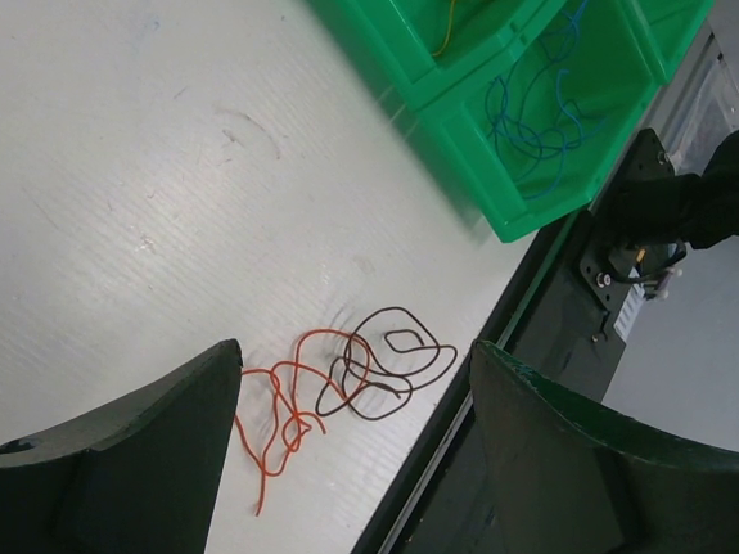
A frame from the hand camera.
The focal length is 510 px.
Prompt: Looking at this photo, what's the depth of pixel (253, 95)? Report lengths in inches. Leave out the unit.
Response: 11.9

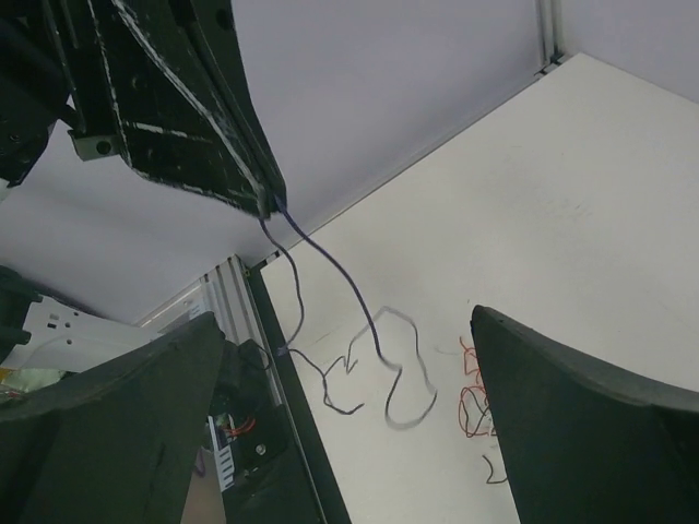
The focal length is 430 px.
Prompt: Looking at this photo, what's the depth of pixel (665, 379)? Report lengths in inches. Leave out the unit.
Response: 17.7

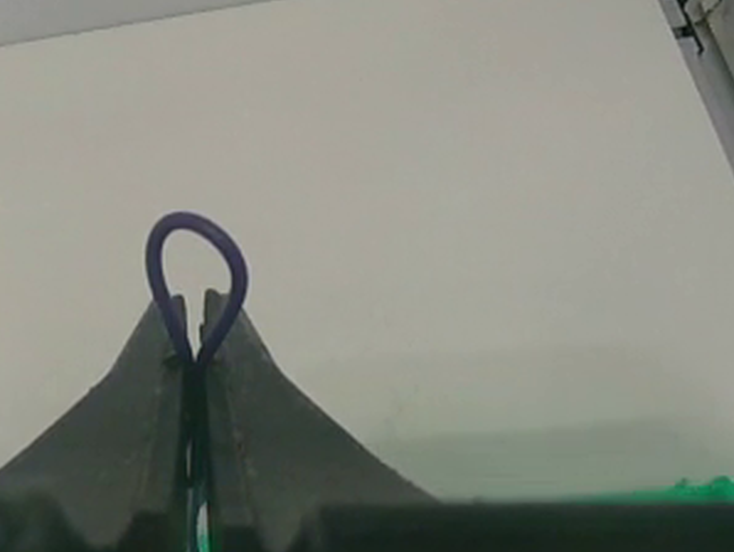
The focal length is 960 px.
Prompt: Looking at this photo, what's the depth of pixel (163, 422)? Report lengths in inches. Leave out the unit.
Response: 3.7

